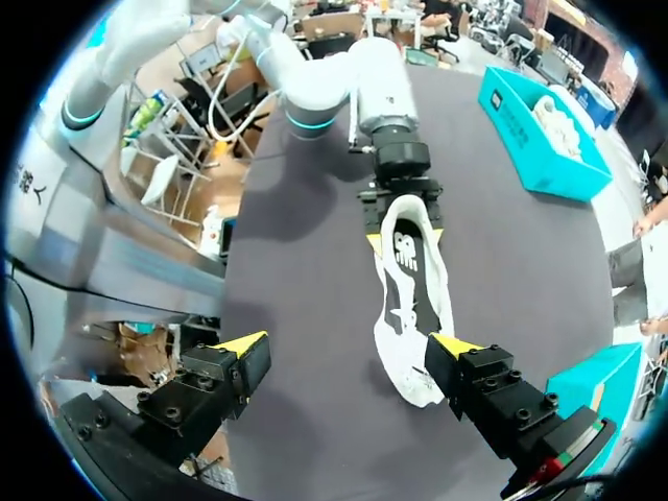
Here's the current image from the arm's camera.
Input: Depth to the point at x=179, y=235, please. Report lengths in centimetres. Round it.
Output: 60 centimetres
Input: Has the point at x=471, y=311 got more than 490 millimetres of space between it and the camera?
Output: no
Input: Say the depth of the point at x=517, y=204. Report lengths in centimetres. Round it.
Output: 36 centimetres
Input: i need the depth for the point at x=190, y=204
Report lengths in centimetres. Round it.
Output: 147 centimetres
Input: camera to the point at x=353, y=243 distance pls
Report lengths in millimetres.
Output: 376 millimetres
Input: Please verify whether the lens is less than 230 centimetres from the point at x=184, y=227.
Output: yes
